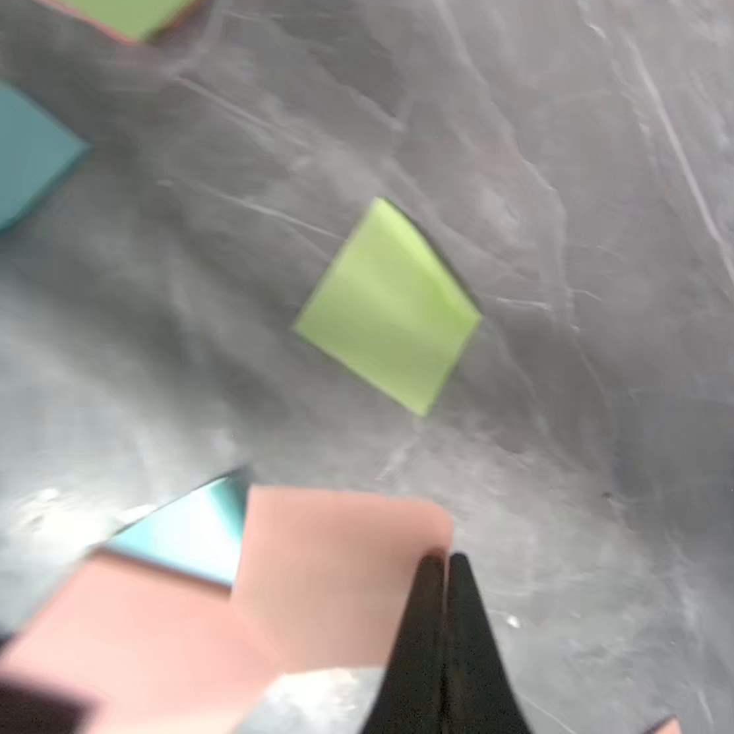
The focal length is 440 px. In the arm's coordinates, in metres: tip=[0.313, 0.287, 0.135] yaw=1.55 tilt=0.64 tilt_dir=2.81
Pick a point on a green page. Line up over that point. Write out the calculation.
Green page: at (387, 314)
Where the gripper would land: (376, 478)
Gap right in the picture ≈ 0.002 m
Gap up in the picture ≈ 0.073 m
Picture right, in the arm's axes = (cos(yaw), sin(yaw)) = (cos(1.55), sin(1.55)) = (0.021, 1.000)
Picture up, in the arm's axes = (-sin(yaw), cos(yaw)) = (-1.000, 0.021)
Move = gap right · picture right + gap up · picture up = 0.002 · (0.021, 1.000) + 0.073 · (-1.000, 0.021) = (-0.073, 0.004) m
Target = tip + move = (0.313, 0.287) + (-0.073, 0.004) = (0.240, 0.291) m
Length of the move = √((-0.073)² + 0.004²) = 0.073 m
Lined up already (within 0.02 m)? 0.073 ≥ 0.02, so no
